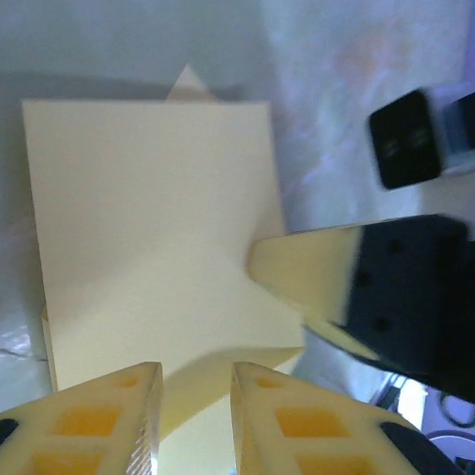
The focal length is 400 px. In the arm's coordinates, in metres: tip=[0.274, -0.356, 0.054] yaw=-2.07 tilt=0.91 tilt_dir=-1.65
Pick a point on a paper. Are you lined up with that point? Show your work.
Paper: at (155, 194)
Going straight down, the gripper lands at: (105, 317)
Offset right in the picture ≈ 0.022 m
Offset up in the picture ≈ 0.036 m
Picture right, in the arm's axes = (cos(yaw), sin(yaw)) = (cos(-2.07), sin(-2.07)) = (-0.479, -0.878)
Picture up, in the arm's axes = (-sin(yaw), cos(yaw)) = (0.878, -0.479)
Move = offset right × picture right + offset up × picture up = 0.022 × (-0.479, -0.878) + 0.036 × (0.878, -0.479) = (0.021, -0.037) m
New position = tip + move = (0.274, -0.356) + (0.021, -0.037) = (0.295, -0.393) m
Length of the move = √(0.021² + (-0.037)²) = 0.043 m
Lined up (within 0.02 m)? 0.043 ≥ 0.02, so no
